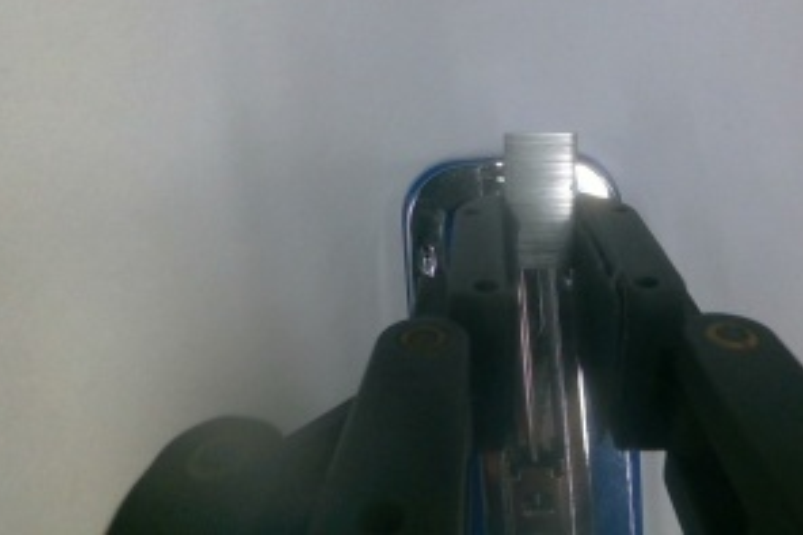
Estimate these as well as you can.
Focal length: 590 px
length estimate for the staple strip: 1 inch.
